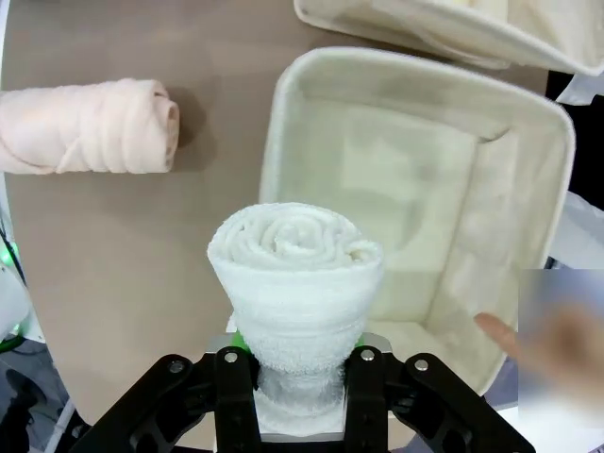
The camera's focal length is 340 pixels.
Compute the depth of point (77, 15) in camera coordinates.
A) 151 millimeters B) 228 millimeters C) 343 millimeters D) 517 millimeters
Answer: B)
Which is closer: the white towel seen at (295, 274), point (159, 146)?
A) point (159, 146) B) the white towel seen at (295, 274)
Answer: B)
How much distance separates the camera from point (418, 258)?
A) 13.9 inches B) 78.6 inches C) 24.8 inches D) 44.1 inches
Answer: A)
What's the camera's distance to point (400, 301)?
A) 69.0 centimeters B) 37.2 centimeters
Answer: B)
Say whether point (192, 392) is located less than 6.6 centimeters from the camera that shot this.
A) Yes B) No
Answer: B)
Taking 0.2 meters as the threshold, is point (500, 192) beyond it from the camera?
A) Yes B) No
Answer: A)
